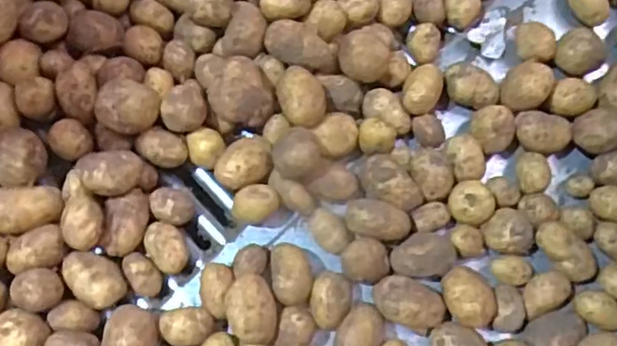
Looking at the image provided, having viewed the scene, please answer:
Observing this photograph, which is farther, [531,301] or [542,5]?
[542,5]

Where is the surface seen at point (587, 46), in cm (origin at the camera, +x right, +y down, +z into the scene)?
(26.0, -11.8, 59.5)

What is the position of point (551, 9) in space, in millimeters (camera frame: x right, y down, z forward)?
(247, -166, 649)

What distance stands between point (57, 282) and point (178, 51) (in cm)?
22.3

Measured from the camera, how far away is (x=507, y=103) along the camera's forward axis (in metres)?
0.58

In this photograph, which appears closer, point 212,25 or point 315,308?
point 315,308

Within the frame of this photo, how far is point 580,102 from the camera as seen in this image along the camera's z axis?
58.6 cm

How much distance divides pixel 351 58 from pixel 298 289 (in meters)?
0.21

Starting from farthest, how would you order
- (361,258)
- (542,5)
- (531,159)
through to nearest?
(542,5)
(531,159)
(361,258)

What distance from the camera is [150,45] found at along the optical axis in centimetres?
57.8

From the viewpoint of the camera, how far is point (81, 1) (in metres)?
0.61

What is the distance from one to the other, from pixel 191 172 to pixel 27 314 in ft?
0.58

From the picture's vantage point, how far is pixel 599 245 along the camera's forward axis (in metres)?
0.56

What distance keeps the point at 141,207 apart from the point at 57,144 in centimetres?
9.2

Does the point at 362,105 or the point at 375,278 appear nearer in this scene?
the point at 375,278

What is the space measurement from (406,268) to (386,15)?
246 mm

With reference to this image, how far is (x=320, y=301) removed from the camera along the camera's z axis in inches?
20.07

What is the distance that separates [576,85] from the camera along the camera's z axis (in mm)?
586

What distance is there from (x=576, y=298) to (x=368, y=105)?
0.794 ft

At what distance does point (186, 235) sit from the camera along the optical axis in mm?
555

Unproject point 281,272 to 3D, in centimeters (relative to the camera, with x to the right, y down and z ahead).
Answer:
(-2.2, 7.9, 50.6)

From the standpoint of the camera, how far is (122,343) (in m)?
0.47

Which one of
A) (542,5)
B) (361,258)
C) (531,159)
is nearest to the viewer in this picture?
(361,258)
